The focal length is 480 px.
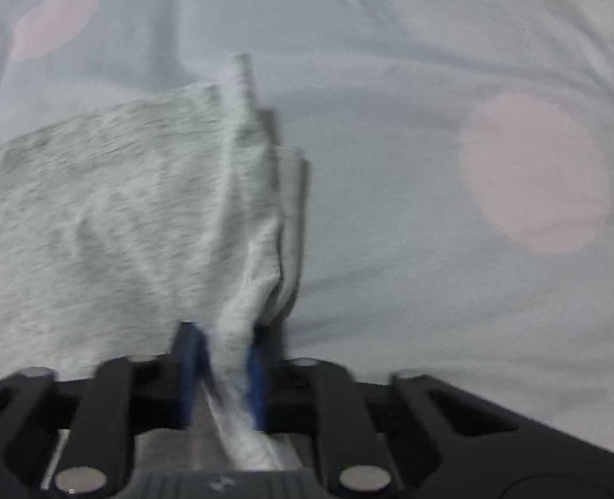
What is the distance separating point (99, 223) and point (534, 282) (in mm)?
145

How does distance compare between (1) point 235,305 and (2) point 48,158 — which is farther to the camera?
(2) point 48,158

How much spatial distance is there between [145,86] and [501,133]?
0.154m

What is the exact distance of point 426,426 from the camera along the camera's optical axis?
0.071 m

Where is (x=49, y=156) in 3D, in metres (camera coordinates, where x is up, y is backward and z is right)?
(0.039, -0.180, -0.109)

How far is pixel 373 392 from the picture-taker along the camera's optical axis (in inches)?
3.50

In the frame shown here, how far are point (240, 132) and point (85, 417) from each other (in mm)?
112

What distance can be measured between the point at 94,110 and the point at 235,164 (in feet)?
0.291

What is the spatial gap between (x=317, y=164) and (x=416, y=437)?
0.118 metres

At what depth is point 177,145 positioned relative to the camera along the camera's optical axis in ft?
0.523

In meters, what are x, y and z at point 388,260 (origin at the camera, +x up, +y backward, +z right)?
(-0.004, -0.155, 0.027)

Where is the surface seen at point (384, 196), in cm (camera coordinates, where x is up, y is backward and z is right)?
(1.8, -16.5, 2.7)

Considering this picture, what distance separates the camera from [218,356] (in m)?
0.124

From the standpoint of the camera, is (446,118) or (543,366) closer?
(543,366)

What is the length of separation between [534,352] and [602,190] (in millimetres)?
72

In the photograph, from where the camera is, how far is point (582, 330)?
0.457 ft

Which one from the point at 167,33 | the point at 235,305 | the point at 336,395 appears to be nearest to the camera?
the point at 336,395

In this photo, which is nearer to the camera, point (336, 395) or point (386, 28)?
point (336, 395)

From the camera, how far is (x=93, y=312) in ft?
0.439

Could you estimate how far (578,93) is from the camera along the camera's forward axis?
18.0 centimetres

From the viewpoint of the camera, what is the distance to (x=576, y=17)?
200mm

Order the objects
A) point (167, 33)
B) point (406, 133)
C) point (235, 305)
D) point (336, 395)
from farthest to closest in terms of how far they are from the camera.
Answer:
point (167, 33) > point (406, 133) > point (235, 305) > point (336, 395)

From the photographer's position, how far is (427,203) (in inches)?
6.42
